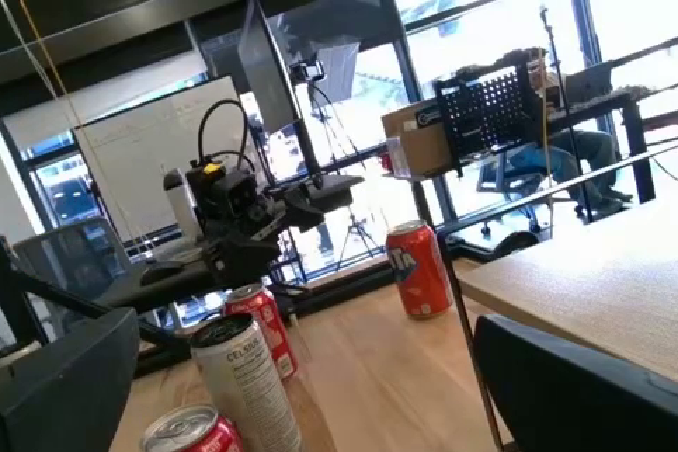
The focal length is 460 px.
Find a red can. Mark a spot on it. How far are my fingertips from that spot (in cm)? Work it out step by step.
Where the fingertips would meet: pixel (319, 332), depth ≈ 10.9 cm
Red can: pixel (413, 251), depth ≈ 59.2 cm
Ahead = object depth − fingertip depth = 59.2 − 10.9 = 48.3 cm
Right of the fingertips ≈ 16.8 cm
Down from the fingertips ≈ -2.2 cm
Total distance = √(ahead² + right² + down²) = √(48.3² + 16.8² + (-2.2)²) = 51.2 cm
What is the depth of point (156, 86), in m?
3.494
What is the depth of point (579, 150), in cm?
301.1
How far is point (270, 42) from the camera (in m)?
1.174
